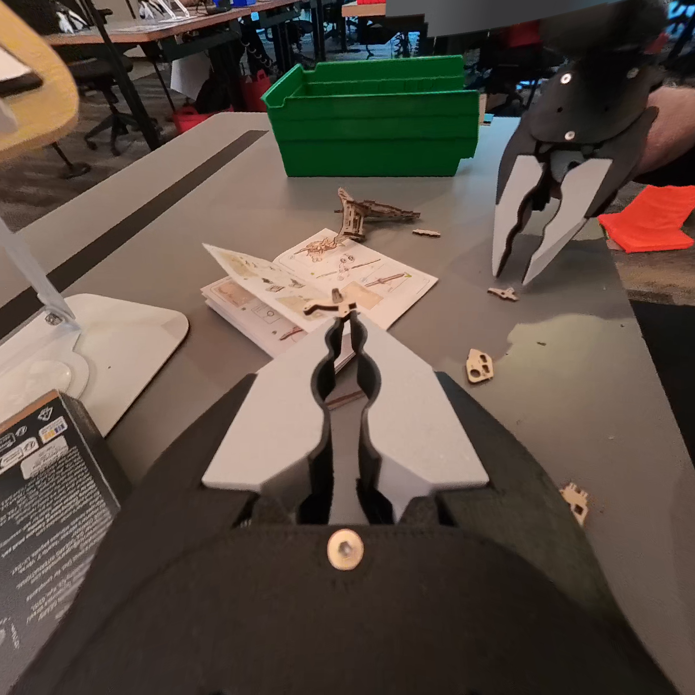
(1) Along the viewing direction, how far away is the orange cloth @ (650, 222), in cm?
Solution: 130
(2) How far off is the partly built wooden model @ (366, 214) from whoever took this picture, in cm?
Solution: 35
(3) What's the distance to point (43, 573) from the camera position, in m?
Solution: 0.15
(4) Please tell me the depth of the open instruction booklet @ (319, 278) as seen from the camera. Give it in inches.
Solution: 12
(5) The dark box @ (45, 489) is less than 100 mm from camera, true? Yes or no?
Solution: no
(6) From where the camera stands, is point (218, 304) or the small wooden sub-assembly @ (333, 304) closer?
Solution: small wooden sub-assembly @ (333, 304)
